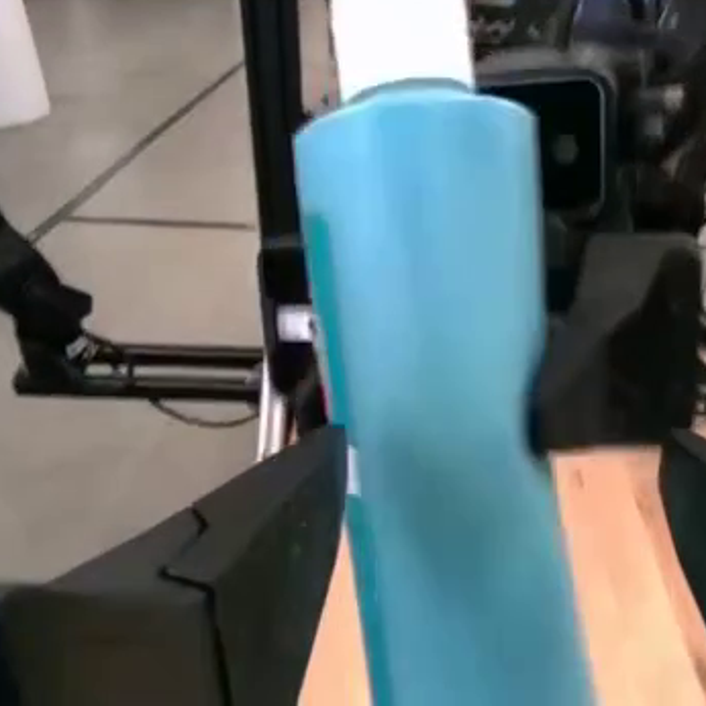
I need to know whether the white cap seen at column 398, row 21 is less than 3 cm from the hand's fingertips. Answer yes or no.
no

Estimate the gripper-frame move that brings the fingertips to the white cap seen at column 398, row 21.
1.9 cm to the left; 6.9 cm up; 3.9 cm forward

